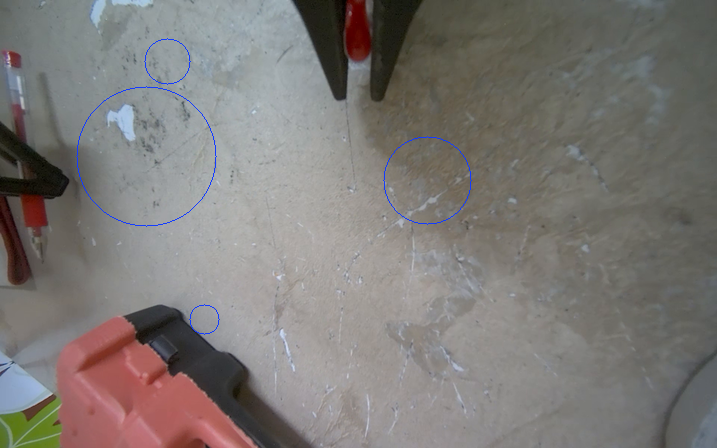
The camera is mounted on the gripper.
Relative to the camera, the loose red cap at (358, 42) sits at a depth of 76 millimetres.
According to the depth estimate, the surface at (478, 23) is 86 millimetres from the camera.
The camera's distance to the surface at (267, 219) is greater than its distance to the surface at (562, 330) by 41 millimetres.
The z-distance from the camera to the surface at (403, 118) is 101 millimetres.
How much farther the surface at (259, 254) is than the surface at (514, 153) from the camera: 54 millimetres.
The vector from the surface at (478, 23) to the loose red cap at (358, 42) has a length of 44 millimetres.
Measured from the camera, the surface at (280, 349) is 152 millimetres away.
